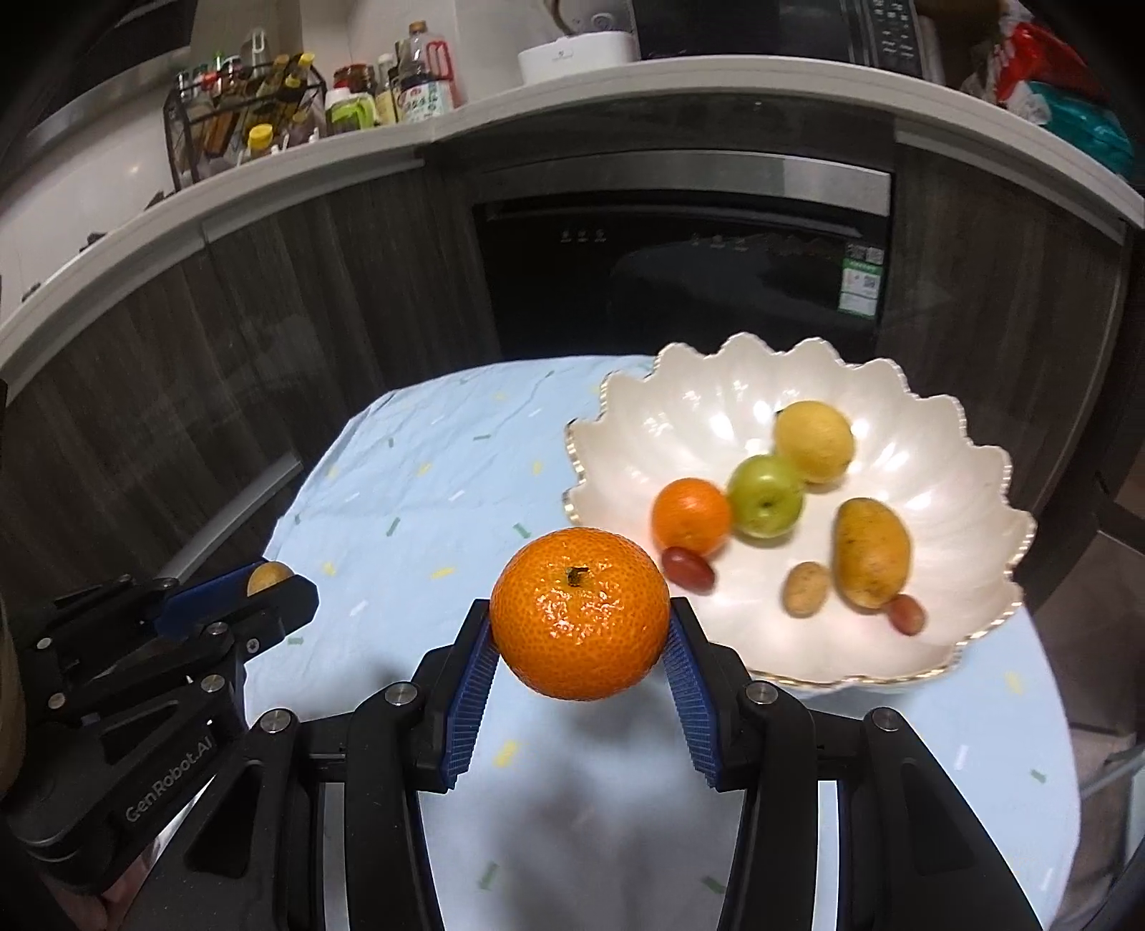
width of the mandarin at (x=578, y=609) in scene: 4.4 cm
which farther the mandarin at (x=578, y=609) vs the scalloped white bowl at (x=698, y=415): The scalloped white bowl
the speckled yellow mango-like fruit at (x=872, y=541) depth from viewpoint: 19.3 cm
